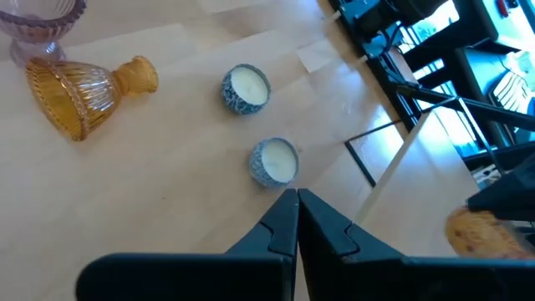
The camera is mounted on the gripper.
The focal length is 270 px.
Report the vector from the camera to the amber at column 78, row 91 as three numbers in m, with axes x right, y down, z forward. -> [-0.149, -0.048, 0.209]
